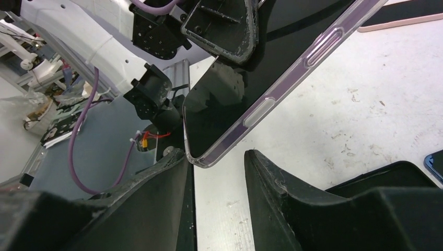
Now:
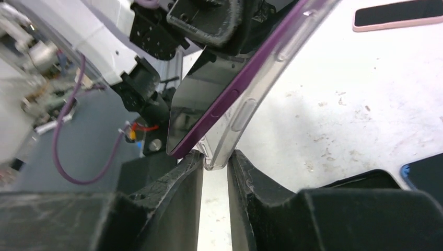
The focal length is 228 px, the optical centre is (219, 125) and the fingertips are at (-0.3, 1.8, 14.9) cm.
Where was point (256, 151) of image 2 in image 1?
[274, 151]
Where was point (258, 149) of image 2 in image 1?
[275, 149]
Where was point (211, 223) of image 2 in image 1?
[235, 226]
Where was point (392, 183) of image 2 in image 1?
[418, 173]
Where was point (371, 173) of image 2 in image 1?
[394, 166]
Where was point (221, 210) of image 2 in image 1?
[243, 212]
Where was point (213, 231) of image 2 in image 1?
[237, 233]
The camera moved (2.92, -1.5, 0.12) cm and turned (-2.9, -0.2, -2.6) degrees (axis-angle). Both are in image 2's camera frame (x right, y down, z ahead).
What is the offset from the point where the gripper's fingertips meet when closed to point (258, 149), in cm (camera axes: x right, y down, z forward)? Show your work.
Same point in image 1: (275, 149)
Lens distortion: small
Corrected for the turn = (275, 149) rotated by (2.9, 0.2, 2.6) degrees = (275, 140)
Shift in x = 275 − 258 = 17 px
Pixels from centre = 275 − 219 = 56 px
Depth = (focal length × move right − pixels from centre × move ahead) / shift = (228 × 2.92 − 56 × 0.12) / 17 = (665.76 − 6.72) / 17 = 659.04 / 17 = 38.8 cm
Right of the camera = (x − centre x) × depth / focal length = (258 − 219) × 38.8 / 228 = 6.6 cm
Down from the camera = (y − centre y) × depth / focal length = (149 − 125) × 38.8 / 228 = 4.1 cm
From the fingertips = (right, down, depth) − fingertips = (6.6, 4.1, 38.8) − (-0.3, 1.8, 14.9) = (6.9, 2.3, 23.9) cm
Would the fingertips close on that exact spot? no
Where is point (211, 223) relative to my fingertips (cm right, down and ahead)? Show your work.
Same point in image 1: (235, 226)
Lens distortion: small
Corrected for the turn = (235, 226) rotated by (2.9, 0.2, 2.6) degrees = (231, 213)
Shift in x = 231 − 211 = 20 px
Pixels from centre = 231 − 219 = 12 px
Depth = (focal length × move right − pixels from centre × move ahead) / shift = (228 × 2.92 − 12 × 0.12) / 20 = (665.76 − 1.44) / 20 = 664.32 / 20 = 33.2 cm
Right of the camera = (x − centre x) × depth / focal length = (211 − 219) × 33.2 / 228 = -1.2 cm
Down from the camera = (y − centre y) × depth / focal length = (223 − 125) × 33.2 / 228 = 14.3 cm
From the fingertips = (right, down, depth) − fingertips = (-1.2, 14.3, 33.2) − (-0.3, 1.8, 14.9) = (-0.9, 12.5, 18.3) cm
Would the fingertips close on that exact spot? no
